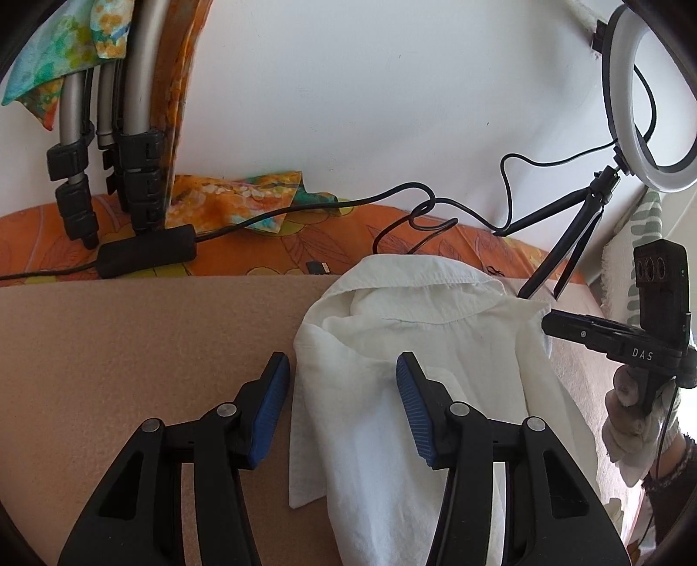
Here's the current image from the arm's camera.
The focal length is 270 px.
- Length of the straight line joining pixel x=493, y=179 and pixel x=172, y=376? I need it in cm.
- 34.8 cm
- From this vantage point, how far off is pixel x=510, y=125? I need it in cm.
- 19.9 cm
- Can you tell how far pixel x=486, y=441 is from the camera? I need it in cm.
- 6.0 cm
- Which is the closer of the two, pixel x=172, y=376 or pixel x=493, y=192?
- Pixel x=172, y=376
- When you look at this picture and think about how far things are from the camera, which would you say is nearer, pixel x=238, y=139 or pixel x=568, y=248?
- Pixel x=238, y=139
